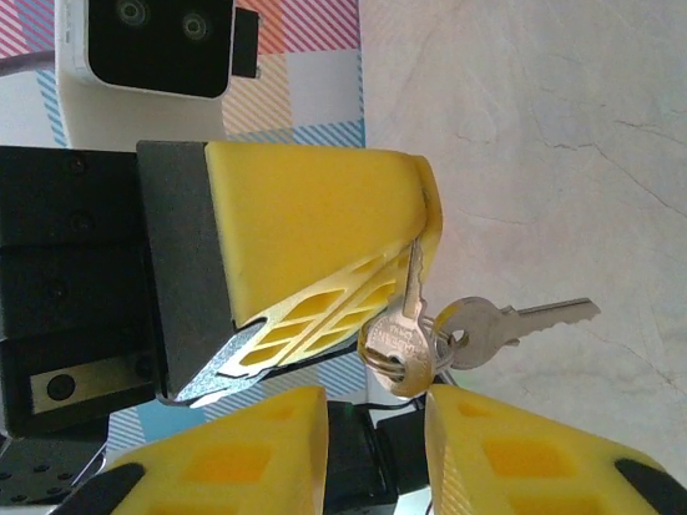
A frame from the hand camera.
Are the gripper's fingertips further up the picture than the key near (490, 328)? No.
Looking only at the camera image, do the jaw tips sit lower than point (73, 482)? No.
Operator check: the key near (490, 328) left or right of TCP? In the photo, the key near (490, 328) is found to the right of the gripper.
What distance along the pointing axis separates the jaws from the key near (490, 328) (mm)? Depth-wise, along the approach, the key near (490, 328) lies in front of the fingers by 15 mm.
